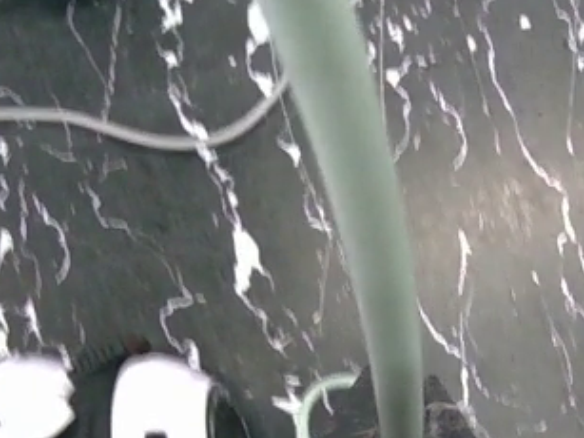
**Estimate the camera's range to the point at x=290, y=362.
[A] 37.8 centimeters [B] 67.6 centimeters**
A

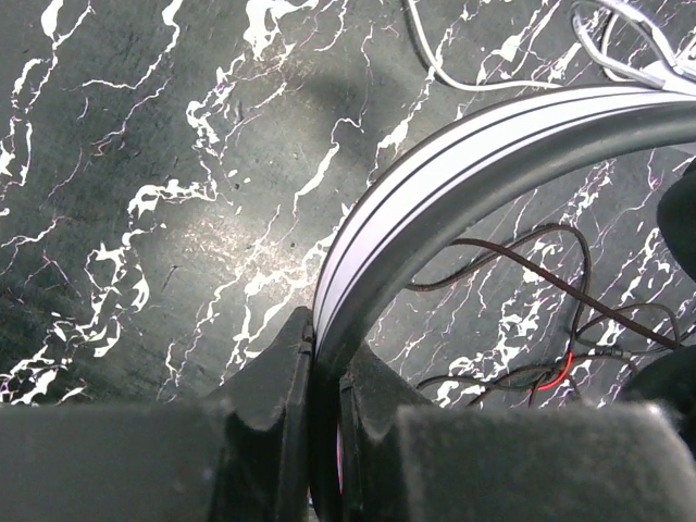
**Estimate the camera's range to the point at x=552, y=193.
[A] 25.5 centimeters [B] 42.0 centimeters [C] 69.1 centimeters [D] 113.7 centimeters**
B

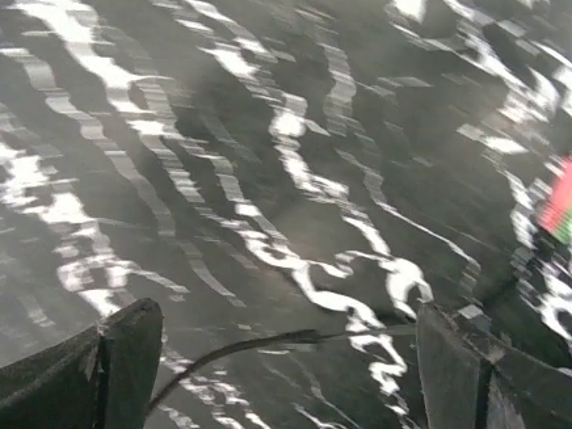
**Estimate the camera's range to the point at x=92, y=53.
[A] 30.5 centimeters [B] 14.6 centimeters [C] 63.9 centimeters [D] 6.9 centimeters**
A

